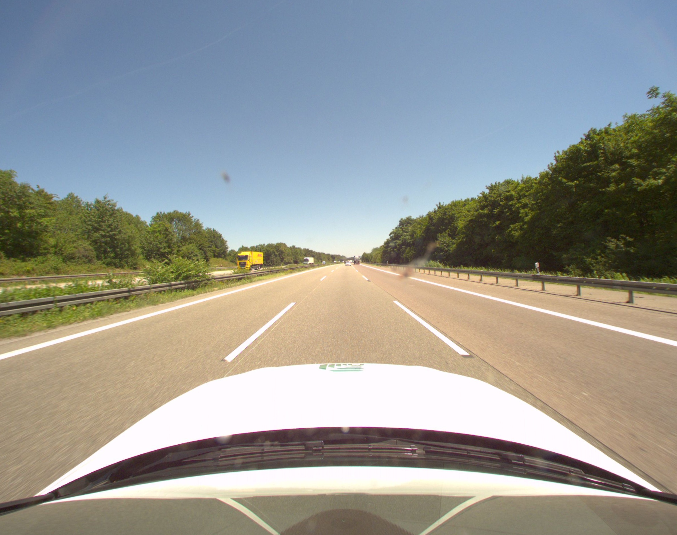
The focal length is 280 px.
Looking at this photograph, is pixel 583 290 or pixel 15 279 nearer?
pixel 583 290

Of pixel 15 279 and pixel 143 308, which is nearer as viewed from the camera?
pixel 143 308

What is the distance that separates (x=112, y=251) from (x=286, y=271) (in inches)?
946

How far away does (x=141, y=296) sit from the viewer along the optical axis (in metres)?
10.9

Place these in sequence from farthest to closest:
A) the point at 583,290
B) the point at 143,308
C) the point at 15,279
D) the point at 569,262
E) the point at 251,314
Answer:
the point at 15,279 > the point at 569,262 > the point at 583,290 > the point at 143,308 > the point at 251,314

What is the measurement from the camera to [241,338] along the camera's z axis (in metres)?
5.57

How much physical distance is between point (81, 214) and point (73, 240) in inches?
404

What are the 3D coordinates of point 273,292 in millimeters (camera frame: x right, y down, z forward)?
(-3253, 1233, 13889)

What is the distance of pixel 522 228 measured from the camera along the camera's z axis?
29.9 m

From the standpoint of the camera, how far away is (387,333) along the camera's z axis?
19.1 feet

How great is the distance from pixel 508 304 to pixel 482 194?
3403 centimetres

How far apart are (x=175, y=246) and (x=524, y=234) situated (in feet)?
169

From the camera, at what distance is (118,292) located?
1001cm

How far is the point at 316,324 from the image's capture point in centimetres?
670

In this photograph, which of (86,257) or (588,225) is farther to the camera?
(86,257)

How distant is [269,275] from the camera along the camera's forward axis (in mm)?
29071

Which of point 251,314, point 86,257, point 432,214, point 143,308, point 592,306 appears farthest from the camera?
point 432,214

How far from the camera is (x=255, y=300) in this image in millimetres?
11200

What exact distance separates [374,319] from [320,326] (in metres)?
1.45

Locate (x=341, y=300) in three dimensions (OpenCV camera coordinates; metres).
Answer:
(0.12, 1.25, 10.67)

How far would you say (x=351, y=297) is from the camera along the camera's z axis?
1180 centimetres

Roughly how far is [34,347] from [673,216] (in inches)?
1032

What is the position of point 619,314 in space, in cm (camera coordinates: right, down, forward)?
(755, 125, 751)
